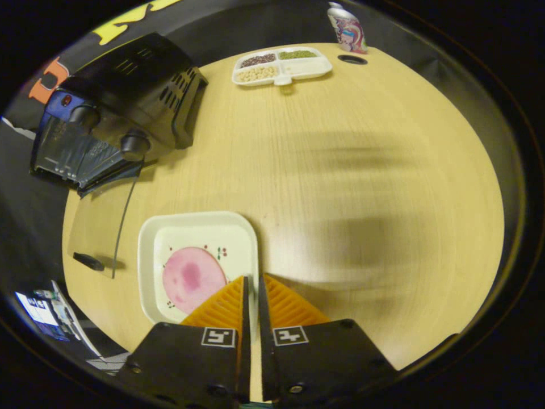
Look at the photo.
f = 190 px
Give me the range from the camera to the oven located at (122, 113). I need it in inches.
4.1 inches.
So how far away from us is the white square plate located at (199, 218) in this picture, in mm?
161 millimeters.
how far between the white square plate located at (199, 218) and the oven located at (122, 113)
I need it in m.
0.144 meters.
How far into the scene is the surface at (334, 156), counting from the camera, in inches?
6.3 inches.
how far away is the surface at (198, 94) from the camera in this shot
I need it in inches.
10.0 inches.
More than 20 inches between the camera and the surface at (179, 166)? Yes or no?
No.
